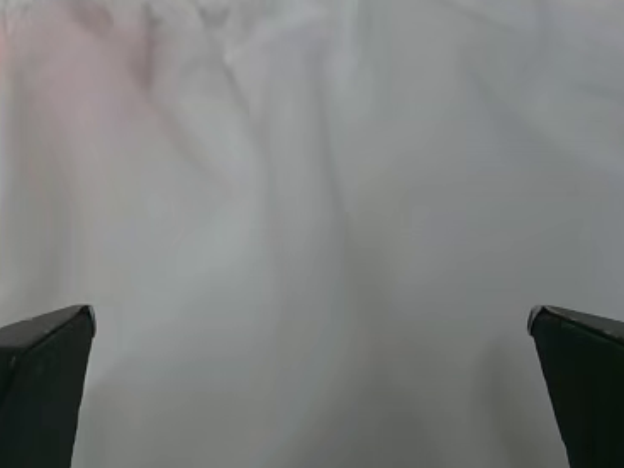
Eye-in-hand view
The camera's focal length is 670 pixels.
Where along the depth axis is the spot at (568, 409), counting from the camera in m? Round it. -> Approximately 0.10 m
Need the farther of the spot at (619, 17) and the spot at (11, 287) from the camera. -> The spot at (619, 17)
Where along the depth axis is the spot at (206, 409), counting from the camera in m? Round it. -> Approximately 0.12 m
Tell me the distance between the camera and the spot at (200, 190). Measure in m. Round it. -> Approximately 0.15 m
What is the distance between the camera and the spot at (358, 158) in m? Round it. -> Approximately 0.16 m
Could you estimate how far the spot at (43, 61) is from the camera in m? Round it. -> Approximately 0.17 m
